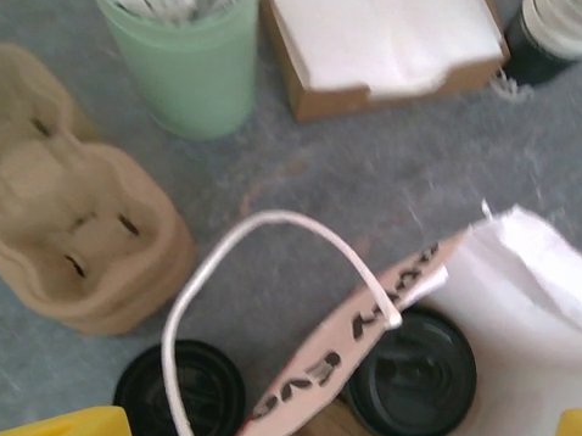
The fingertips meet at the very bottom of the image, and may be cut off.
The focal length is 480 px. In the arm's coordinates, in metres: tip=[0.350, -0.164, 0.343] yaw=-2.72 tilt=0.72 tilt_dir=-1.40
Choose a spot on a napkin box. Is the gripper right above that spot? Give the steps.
Napkin box: at (378, 26)
Spot straight below the gripper: (296, 404)
Error right in the picture ≈ 0.094 m
Error up in the picture ≈ 0.322 m
Picture right, in the arm's axes = (cos(yaw), sin(yaw)) = (cos(-2.72), sin(-2.72)) = (-0.912, -0.409)
Picture up, in the arm's axes = (-sin(yaw), cos(yaw)) = (0.409, -0.912)
Move = error right × picture right + error up × picture up = 0.094 × (-0.912, -0.409) + 0.322 × (0.409, -0.912) = (0.046, -0.332) m
Goal = tip + move = (0.350, -0.164) + (0.046, -0.332) = (0.396, -0.496) m
Distance to move = √(0.046² + (-0.332)²) = 0.335 m
Lined up (within 0.02 m)? 0.335 ≥ 0.02, so no
